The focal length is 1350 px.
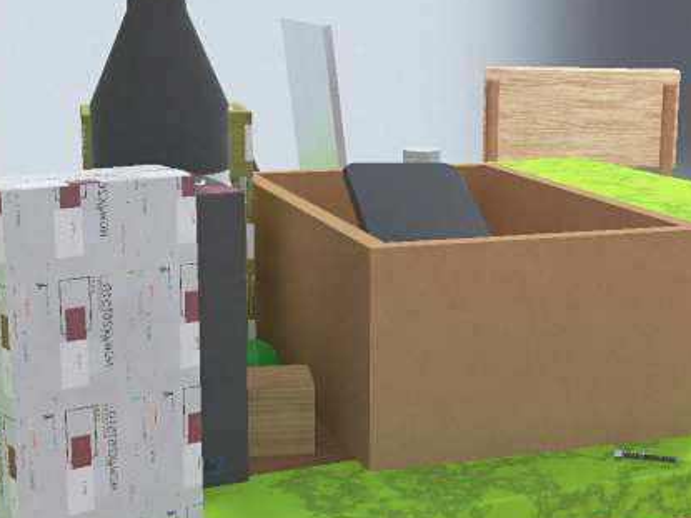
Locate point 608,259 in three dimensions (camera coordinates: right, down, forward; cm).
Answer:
(14.2, 0.0, 72.7)

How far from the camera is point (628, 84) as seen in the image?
2910 millimetres

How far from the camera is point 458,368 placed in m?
0.712

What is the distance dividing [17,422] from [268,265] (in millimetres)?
334

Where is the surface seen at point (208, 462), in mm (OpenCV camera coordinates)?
(-69, 103, 682)

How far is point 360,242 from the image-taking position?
70.0 centimetres

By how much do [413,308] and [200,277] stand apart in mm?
113

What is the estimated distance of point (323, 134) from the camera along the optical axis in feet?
4.288

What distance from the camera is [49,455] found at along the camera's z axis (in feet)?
1.913

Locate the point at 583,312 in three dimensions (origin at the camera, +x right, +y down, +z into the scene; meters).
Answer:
(0.129, 0.029, 0.729)

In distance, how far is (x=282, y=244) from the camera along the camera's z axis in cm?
85.2

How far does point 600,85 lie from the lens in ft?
9.593

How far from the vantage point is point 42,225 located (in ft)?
1.853

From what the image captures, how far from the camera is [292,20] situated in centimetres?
142.8
